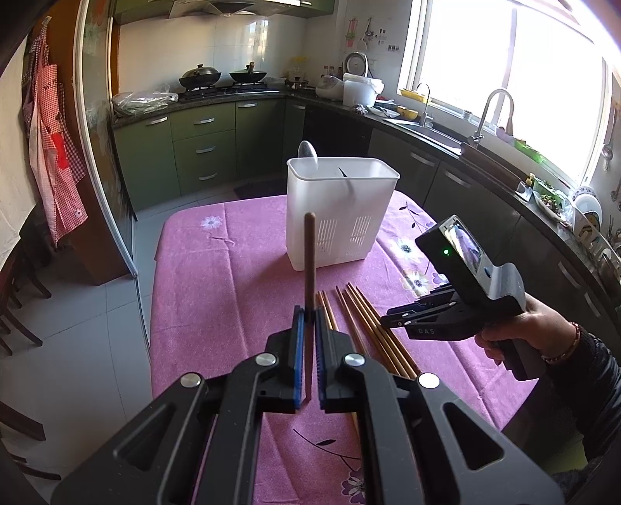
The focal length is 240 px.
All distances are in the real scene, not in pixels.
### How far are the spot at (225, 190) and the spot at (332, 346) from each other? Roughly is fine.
roughly 2.0 m

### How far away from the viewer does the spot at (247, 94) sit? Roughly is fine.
roughly 1.4 m

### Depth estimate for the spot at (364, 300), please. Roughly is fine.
roughly 0.3 m

